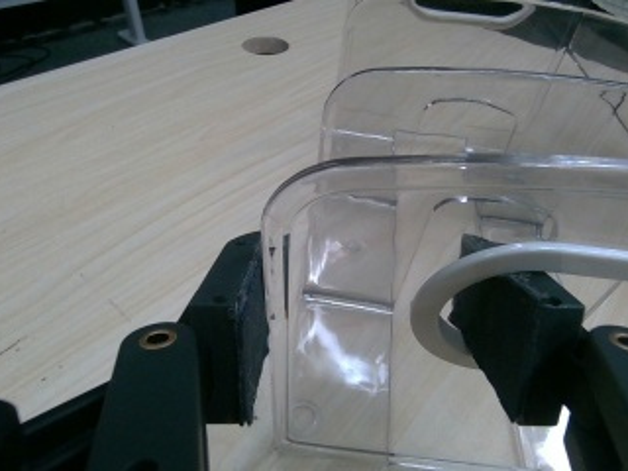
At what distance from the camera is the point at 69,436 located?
0.212 ft

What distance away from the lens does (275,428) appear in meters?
0.177

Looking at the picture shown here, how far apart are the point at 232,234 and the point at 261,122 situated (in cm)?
12.7

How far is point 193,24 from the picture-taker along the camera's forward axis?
217.4 cm

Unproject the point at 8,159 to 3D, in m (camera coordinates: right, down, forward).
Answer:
(-0.211, -0.052, 0.300)

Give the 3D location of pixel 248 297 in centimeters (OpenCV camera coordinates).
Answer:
(-1.2, 1.1, 8.0)

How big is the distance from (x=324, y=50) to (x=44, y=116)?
269 millimetres

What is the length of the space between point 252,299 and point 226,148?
25.5 centimetres

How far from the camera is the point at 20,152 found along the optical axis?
30.6 centimetres

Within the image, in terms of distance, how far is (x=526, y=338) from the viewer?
0.233ft

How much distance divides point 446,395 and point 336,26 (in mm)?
443

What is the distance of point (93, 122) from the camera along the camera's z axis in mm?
336

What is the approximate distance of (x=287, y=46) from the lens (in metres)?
0.454

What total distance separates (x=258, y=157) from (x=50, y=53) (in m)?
2.001

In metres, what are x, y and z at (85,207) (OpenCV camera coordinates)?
(-0.142, -0.018, 0.270)

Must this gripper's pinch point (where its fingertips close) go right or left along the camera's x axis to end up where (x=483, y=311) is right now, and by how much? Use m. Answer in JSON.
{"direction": "right", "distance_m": 0.021}

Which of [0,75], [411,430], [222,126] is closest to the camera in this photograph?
[411,430]

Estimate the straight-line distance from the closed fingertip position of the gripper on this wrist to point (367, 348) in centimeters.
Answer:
10.3

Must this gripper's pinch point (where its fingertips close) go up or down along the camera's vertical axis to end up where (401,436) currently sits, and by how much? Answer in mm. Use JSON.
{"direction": "down", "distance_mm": 77}

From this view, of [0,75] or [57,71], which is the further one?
[0,75]

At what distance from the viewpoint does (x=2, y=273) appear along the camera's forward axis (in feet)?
0.758

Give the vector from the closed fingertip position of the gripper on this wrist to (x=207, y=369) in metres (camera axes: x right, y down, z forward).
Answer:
(-0.032, 0.016, -0.039)

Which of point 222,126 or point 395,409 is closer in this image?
point 395,409

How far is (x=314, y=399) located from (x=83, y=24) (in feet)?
7.914

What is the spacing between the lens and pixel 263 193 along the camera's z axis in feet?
0.937

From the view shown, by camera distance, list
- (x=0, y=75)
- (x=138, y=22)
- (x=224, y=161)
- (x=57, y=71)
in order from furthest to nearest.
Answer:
1. (x=138, y=22)
2. (x=0, y=75)
3. (x=57, y=71)
4. (x=224, y=161)

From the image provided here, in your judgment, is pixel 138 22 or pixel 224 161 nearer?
pixel 224 161
